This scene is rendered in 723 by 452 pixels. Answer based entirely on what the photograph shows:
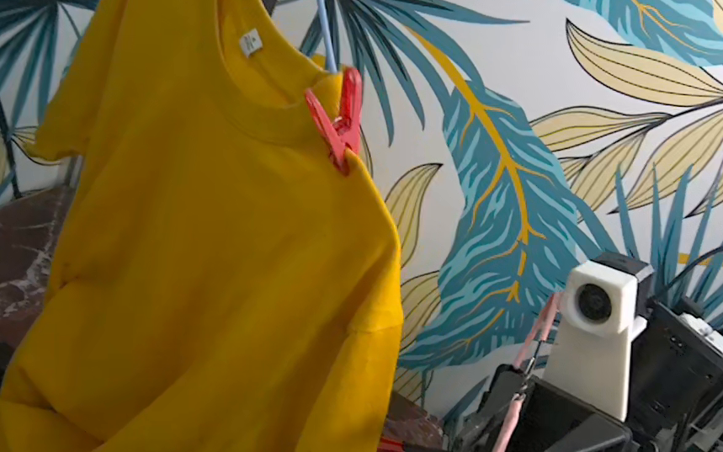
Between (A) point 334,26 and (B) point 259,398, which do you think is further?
(A) point 334,26

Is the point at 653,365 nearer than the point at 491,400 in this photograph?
No

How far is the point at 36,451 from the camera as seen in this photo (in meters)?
0.478

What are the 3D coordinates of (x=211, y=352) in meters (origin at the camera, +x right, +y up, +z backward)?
(-0.099, -0.080, -0.381)

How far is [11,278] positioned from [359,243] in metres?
0.598

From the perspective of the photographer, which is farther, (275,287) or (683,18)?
(683,18)

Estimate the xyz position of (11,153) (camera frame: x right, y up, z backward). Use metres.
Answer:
(-0.476, 0.089, -0.822)

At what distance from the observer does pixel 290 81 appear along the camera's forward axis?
14.26 inches

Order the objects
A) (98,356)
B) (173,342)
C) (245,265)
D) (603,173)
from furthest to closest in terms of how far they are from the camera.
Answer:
1. (603,173)
2. (98,356)
3. (173,342)
4. (245,265)

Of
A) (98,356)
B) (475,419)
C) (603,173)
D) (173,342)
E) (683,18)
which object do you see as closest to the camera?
(475,419)

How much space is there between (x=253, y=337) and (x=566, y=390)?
191 millimetres

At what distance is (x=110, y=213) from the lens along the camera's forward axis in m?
0.476

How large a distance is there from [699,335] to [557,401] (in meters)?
0.122

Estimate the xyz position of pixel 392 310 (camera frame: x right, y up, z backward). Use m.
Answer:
(0.017, -0.043, -0.299)

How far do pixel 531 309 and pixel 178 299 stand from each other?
0.592 m

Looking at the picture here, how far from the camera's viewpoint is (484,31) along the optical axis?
29.74 inches

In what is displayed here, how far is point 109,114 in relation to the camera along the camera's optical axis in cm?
49.6

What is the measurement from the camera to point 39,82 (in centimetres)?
80.3

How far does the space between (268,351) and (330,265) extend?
7.1cm

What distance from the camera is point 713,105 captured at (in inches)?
28.10

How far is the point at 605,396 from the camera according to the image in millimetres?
312

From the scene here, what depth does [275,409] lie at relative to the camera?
0.355 meters

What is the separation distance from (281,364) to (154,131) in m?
0.205
